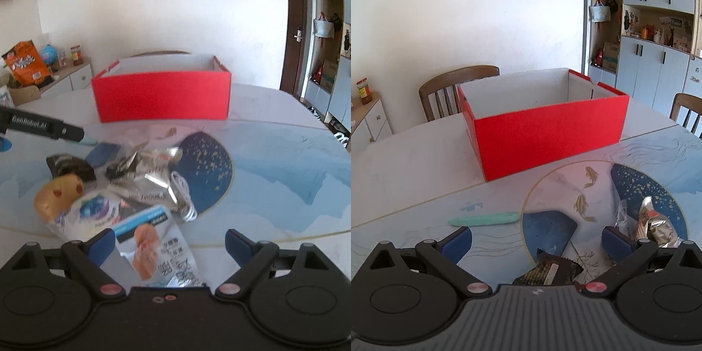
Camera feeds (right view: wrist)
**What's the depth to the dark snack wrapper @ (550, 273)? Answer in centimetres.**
Somewhere near 15.7 cm.

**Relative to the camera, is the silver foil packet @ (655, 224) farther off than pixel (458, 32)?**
No

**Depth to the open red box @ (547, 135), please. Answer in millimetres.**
298 mm or so.

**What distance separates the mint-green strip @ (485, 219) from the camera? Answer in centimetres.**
I'd say 25.8 cm.

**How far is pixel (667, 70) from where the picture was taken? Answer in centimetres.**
Depth: 153.8 cm.

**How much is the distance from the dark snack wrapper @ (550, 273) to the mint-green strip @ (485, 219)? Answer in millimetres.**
Around 127 mm, point to point.

